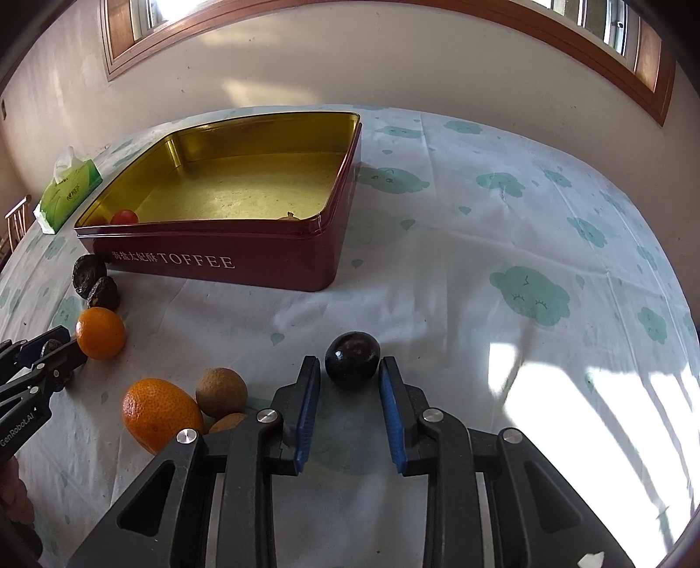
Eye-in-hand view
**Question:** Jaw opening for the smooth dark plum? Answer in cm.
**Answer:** 2.6 cm

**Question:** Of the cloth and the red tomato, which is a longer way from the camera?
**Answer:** The red tomato

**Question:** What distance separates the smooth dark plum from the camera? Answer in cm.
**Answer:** 11.1 cm

